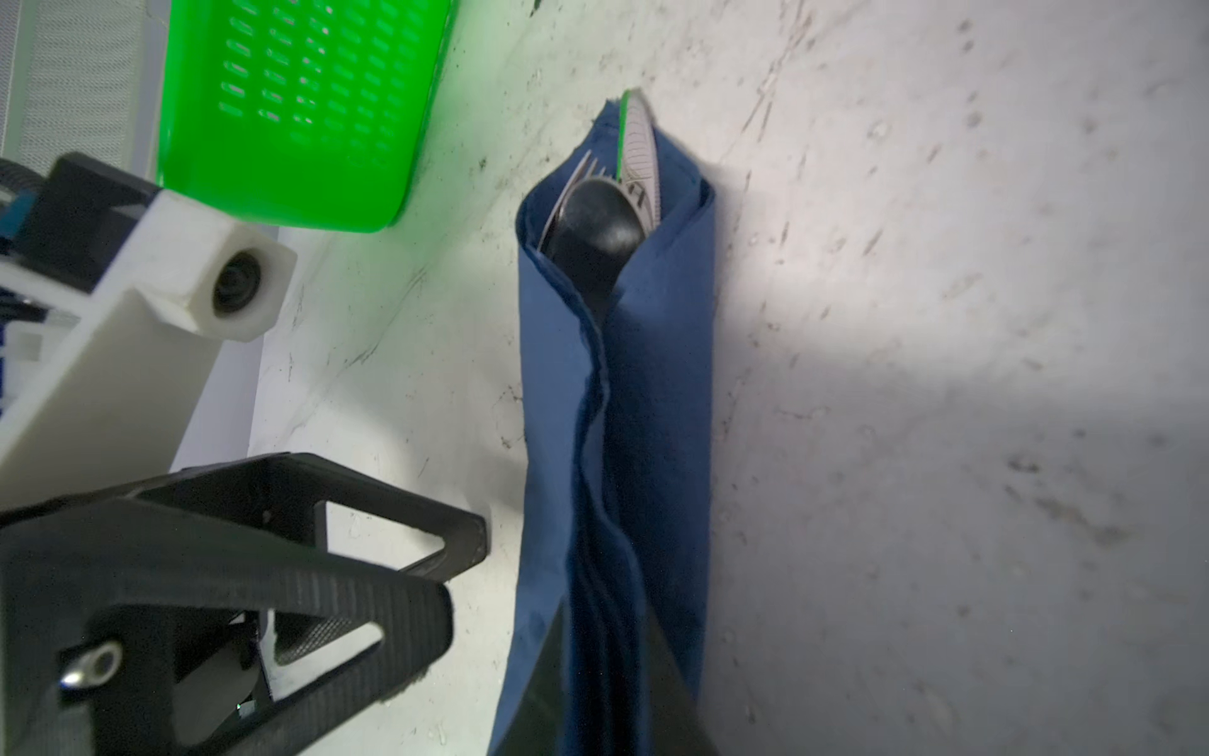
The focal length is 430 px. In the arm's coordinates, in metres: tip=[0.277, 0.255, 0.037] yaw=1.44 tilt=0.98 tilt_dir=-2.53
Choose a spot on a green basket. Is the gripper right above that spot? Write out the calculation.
Green basket: at (300, 85)
Spot straight below the gripper: (647, 588)
Error right in the image ≈ -0.131 m
Error up in the image ≈ 0.180 m
Image right, in the arm's axes = (cos(yaw), sin(yaw)) = (cos(1.44), sin(1.44)) = (0.130, 0.991)
Image up, in the arm's axes = (-sin(yaw), cos(yaw)) = (-0.991, 0.130)
Move = error right × image right + error up × image up = -0.131 × (0.130, 0.991) + 0.180 × (-0.991, 0.130) = (-0.195, -0.106) m
Target = tip + move = (0.277, 0.255) + (-0.195, -0.106) = (0.082, 0.149) m
Length of the move = √((-0.195)² + (-0.106)²) = 0.222 m
Lined up (within 0.02 m)? 0.222 ≥ 0.02, so no
